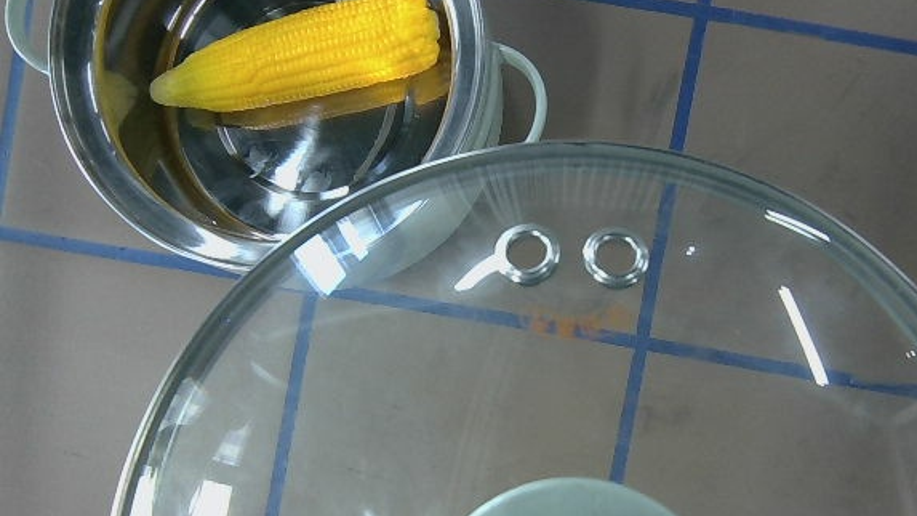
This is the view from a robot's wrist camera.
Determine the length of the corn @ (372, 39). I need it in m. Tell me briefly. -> The length of the corn @ (372, 39) is about 0.179 m.
